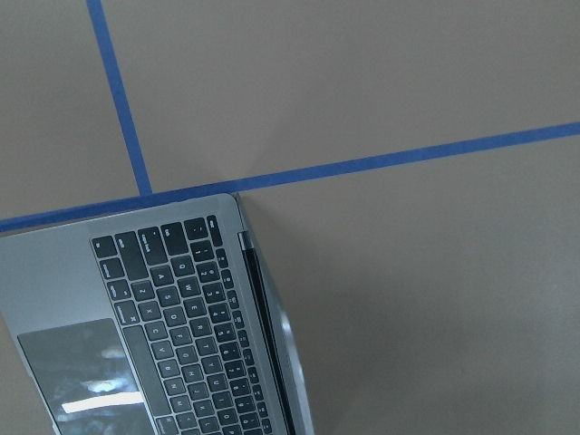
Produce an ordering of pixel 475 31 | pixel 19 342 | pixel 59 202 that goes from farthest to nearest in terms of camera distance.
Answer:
pixel 19 342 → pixel 59 202 → pixel 475 31

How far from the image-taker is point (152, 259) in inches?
13.26

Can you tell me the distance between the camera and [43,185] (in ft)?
1.078

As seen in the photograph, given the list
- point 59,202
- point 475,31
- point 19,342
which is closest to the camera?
point 475,31

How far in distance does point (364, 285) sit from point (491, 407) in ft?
0.591

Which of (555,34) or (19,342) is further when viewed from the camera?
(19,342)

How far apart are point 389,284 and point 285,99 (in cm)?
17.6

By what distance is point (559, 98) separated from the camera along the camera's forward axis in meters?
0.316

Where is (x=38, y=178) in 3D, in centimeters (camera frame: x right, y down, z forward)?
(-19.6, -3.2, 32.7)

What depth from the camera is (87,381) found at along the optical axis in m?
0.367

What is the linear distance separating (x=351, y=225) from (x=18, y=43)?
282 mm

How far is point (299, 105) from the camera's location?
0.316 m

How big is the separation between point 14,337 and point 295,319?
0.784 ft

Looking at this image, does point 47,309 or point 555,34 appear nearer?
point 555,34

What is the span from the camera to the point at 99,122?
1.039 ft

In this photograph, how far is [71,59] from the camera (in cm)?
30.4

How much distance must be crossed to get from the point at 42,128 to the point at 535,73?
372mm

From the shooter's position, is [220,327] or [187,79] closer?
[187,79]

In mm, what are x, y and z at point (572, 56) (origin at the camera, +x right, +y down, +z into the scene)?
(208, -120, 308)

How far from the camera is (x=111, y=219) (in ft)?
1.078

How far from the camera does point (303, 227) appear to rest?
0.345 metres

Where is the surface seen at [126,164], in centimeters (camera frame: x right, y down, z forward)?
(-12.6, -4.2, 32.5)

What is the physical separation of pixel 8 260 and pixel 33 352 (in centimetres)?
8.5
